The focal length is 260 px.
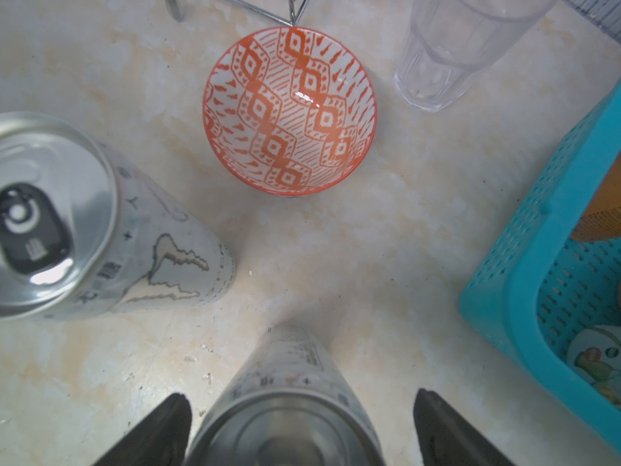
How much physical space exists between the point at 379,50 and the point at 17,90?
1.058 ft

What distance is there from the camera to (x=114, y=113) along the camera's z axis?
0.227 metres

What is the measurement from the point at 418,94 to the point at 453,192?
8.5 centimetres

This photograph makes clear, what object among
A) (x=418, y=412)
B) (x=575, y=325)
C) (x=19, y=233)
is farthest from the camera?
(x=575, y=325)

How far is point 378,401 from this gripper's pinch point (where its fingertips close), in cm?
13.3

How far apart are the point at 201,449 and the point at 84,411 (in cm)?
19.7

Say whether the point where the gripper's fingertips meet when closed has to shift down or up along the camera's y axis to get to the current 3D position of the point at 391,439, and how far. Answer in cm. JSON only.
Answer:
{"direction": "down", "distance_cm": 9.0}

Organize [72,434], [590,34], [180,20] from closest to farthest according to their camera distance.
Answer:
[72,434], [180,20], [590,34]

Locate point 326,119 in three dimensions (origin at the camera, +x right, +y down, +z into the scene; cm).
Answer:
(1.3, -8.5, 21.9)

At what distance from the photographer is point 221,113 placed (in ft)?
0.579

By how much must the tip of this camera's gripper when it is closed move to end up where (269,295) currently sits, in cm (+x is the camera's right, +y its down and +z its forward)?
(-3.1, -0.9, 11.3)

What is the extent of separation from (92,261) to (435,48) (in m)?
0.238

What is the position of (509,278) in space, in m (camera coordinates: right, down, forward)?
(0.090, 0.020, 0.119)

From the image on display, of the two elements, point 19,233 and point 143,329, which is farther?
point 143,329

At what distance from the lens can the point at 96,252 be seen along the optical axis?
6.7cm

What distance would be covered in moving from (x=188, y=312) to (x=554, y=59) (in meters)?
0.398

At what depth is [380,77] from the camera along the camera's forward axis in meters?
0.250

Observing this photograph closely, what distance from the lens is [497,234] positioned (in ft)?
0.751

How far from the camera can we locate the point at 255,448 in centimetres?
6.3

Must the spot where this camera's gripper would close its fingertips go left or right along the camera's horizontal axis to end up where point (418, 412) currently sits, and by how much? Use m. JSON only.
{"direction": "right", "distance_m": 0.040}

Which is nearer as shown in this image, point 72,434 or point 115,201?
point 115,201

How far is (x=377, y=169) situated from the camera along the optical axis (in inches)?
9.14

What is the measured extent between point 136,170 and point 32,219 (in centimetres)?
2.8

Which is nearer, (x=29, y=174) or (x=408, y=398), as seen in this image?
(x=29, y=174)

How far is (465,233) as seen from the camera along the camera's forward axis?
0.743 feet

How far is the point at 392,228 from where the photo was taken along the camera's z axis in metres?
0.223

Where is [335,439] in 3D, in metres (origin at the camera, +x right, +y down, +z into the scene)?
(0.006, 0.049, 0.064)
